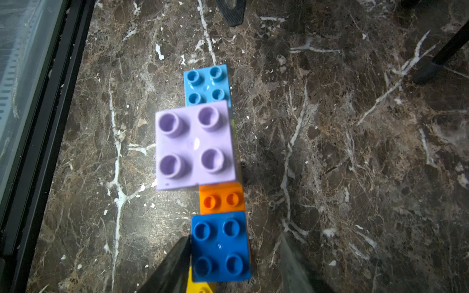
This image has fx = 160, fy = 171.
Q: What is the current distance between the fingertips and the blue lego brick at (206,81)?
Options: 344 mm | 92 mm | 178 mm | 666 mm
A: 92 mm
